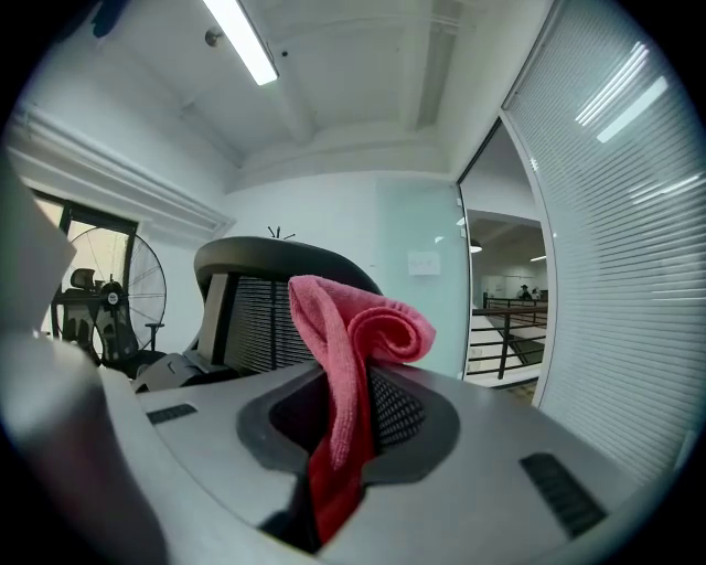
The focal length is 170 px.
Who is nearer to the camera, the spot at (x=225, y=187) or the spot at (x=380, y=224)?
spot at (x=380, y=224)
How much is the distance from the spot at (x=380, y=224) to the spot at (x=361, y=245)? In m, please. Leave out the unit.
0.28
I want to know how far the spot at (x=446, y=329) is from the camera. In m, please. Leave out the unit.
1.39
